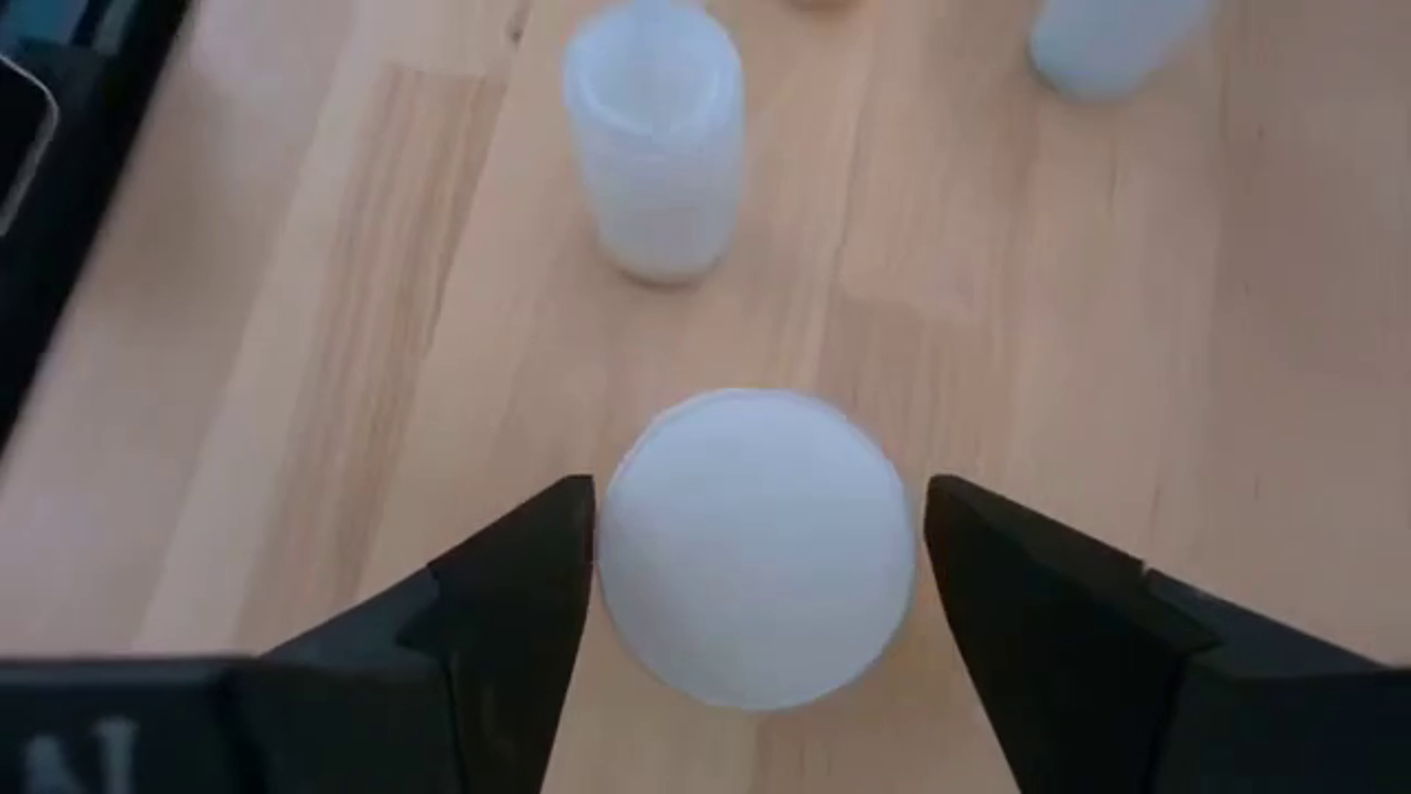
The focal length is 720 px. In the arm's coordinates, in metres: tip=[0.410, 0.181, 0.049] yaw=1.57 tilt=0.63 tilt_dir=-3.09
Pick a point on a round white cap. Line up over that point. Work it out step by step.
Round white cap: pixel (757, 541)
Going straight down, the gripper lands at: (771, 523)
Gap right in the image: about -0.003 m
Gap up in the image: about -0.004 m
Image right, in the arm's axes = (cos(yaw), sin(yaw)) = (cos(1.57), sin(1.57)) = (0.001, 1.000)
Image up, in the arm's axes = (-sin(yaw), cos(yaw)) = (-1.000, 0.001)
Move = gap right * image right + gap up * image up = -0.003 * (0.001, 1.000) + (-0.004) * (-1.000, 0.001) = (0.004, -0.003) m
Goal = tip + move = (0.410, 0.181) + (0.004, -0.003) = (0.414, 0.178) m
Distance to move = sqrt(0.004^2 + (-0.003)^2) = 0.005 m
Lined up before the move (within 0.02 m)? 0.005 < 0.02, so yes
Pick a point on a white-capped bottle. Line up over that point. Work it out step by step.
White-capped bottle: pixel (653, 76)
Going straight down, the gripper lands at: (771, 523)
Gap right in the image: about -0.019 m
Gap up in the image: about 0.071 m
Image right, in the arm's axes = (cos(yaw), sin(yaw)) = (cos(1.57), sin(1.57)) = (0.001, 1.000)
Image up, in the arm's axes = (-sin(yaw), cos(yaw)) = (-1.000, 0.001)
Move = gap right * image right + gap up * image up = -0.019 * (0.001, 1.000) + 0.071 * (-1.000, 0.001) = (-0.071, -0.019) m
Goal = tip + move = (0.410, 0.181) + (-0.071, -0.019) = (0.339, 0.162) m
Distance to move = sqrt((-0.071)^2 + (-0.019)^2) = 0.073 m
Lined up before the move (within 0.02 m)? 0.073 >= 0.02, so no
